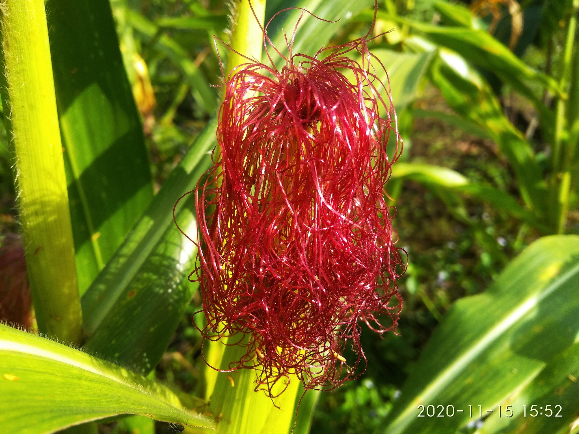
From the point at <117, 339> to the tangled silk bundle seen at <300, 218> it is 9.5 centimetres.
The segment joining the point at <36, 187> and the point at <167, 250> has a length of 6.2 centimetres.
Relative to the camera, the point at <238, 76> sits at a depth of 18.6 centimetres.
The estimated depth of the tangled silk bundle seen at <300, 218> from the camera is 18.6 centimetres.
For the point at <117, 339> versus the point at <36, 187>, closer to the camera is the point at <36, 187>.
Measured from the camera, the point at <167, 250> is 23.3 centimetres away.
